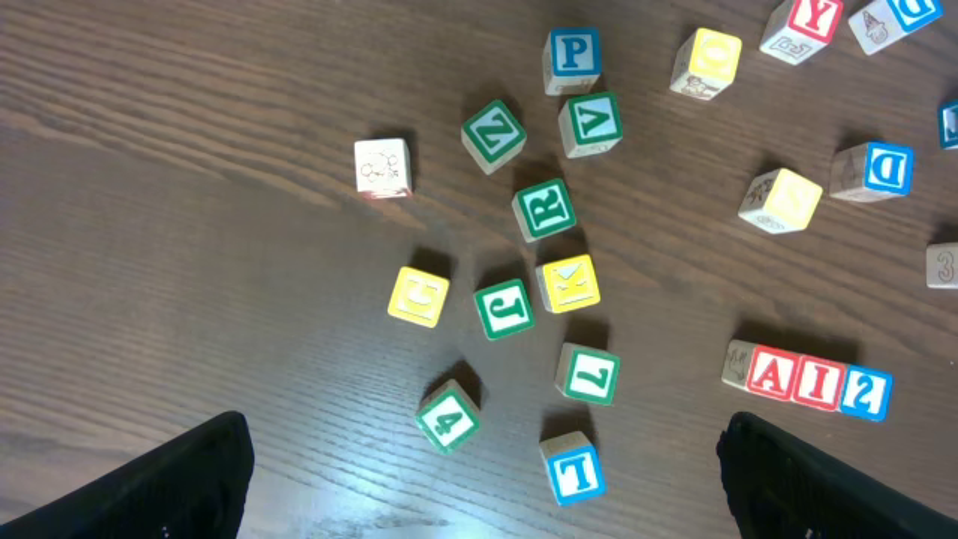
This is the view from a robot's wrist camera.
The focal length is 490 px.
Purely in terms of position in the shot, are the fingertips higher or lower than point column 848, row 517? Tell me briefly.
In the shot, the fingertips appear higher than point column 848, row 517.
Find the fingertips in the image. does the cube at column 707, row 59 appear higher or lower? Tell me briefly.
The cube at column 707, row 59 is higher in the image.
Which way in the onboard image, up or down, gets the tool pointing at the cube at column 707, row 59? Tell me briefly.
Direction: up.
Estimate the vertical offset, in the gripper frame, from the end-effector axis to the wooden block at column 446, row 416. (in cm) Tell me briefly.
Go 13.2 cm down.
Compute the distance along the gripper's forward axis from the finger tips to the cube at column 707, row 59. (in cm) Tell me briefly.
25.5 cm forward.
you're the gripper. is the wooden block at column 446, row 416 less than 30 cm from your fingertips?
yes
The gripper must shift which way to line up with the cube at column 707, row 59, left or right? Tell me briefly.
For the cube at column 707, row 59, it's right.
